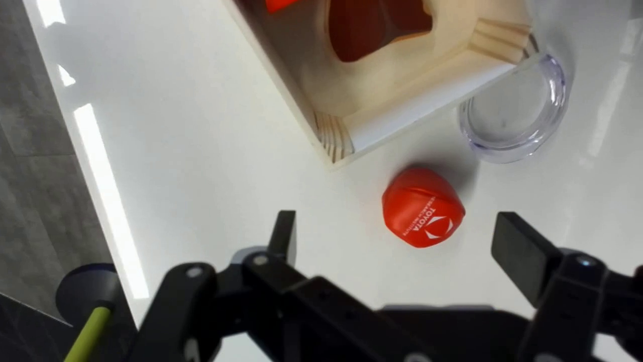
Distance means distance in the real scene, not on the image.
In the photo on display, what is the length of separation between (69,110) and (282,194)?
0.504 ft

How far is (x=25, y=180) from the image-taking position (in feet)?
3.836

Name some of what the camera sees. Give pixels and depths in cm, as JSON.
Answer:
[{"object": "desk", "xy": [201, 125], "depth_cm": 25.5}, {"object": "pizza", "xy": [367, 29], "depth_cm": 22.3}]

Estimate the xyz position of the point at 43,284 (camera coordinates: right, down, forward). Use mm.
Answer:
(-1042, 381, 1374)

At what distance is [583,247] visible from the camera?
0.347 meters

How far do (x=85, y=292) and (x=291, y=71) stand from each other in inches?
59.11

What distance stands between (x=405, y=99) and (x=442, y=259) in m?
0.170

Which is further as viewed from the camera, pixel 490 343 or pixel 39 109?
pixel 39 109

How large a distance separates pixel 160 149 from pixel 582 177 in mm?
336

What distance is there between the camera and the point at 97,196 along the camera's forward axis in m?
0.273

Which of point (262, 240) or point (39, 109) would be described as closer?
point (262, 240)

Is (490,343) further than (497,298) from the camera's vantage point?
No

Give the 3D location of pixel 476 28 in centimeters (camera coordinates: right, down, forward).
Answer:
(9.9, -10.0, 23.9)

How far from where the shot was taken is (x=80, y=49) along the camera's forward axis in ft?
0.741

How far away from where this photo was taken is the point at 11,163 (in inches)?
44.87

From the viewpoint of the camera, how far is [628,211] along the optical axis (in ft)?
1.086

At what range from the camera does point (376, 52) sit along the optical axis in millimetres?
241

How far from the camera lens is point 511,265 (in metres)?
0.144
